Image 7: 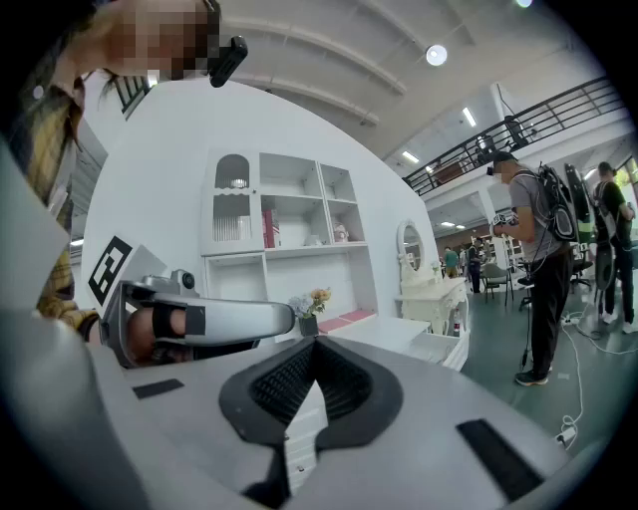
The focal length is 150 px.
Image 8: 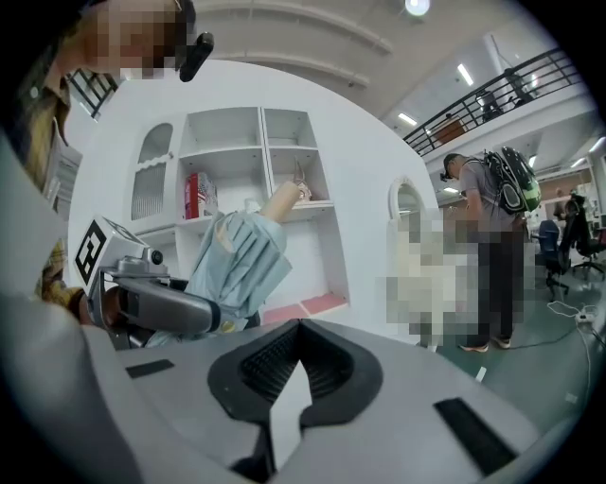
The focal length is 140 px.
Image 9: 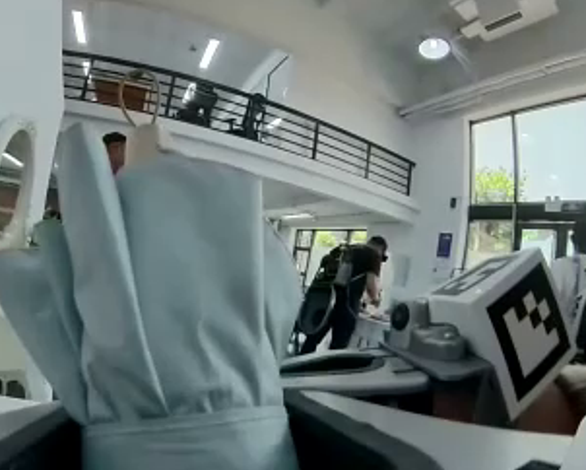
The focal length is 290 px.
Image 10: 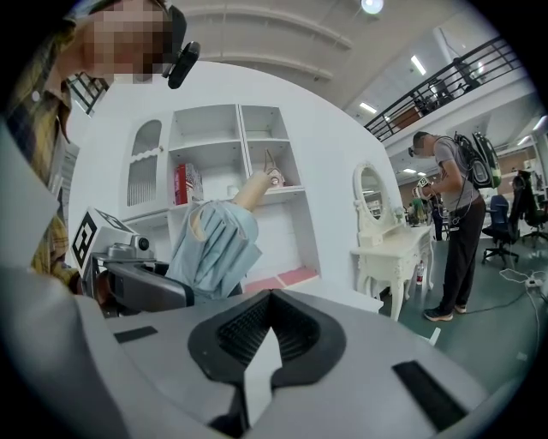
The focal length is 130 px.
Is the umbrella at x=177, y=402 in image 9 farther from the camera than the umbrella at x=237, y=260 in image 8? no
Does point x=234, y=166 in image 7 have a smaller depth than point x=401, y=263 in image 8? yes
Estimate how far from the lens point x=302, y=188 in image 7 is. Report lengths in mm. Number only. 1112
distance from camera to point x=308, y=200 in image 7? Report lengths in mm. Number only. 901
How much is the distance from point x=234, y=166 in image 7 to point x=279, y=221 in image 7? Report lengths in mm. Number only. 442
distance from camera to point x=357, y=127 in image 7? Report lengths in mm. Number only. 3777
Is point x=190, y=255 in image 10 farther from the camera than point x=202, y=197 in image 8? no
